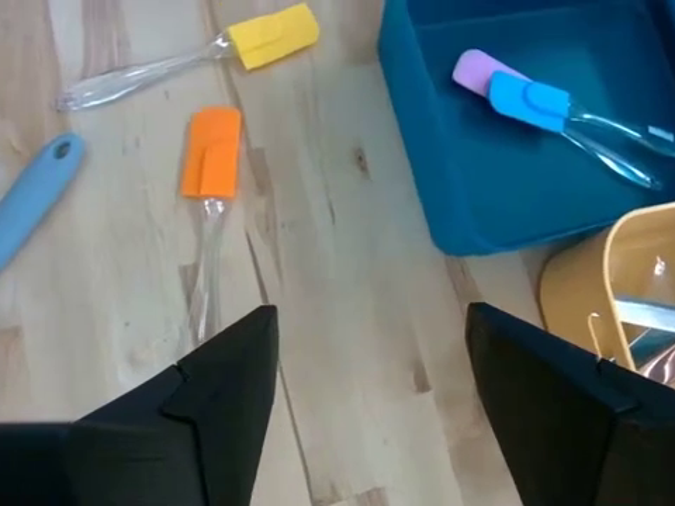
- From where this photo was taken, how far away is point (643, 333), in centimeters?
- From the viewpoint of this photo, point (643, 333) is 29.3cm away.
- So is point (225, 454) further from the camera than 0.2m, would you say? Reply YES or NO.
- NO
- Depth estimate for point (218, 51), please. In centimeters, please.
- Point (218, 51) has a depth from the camera of 30.1cm.
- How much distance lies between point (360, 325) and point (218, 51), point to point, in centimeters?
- Going straight from point (360, 325) to point (218, 51) covers 20.2cm.
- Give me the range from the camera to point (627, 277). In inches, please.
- Point (627, 277) sits 12.5in from the camera.
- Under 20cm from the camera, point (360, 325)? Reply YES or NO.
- NO
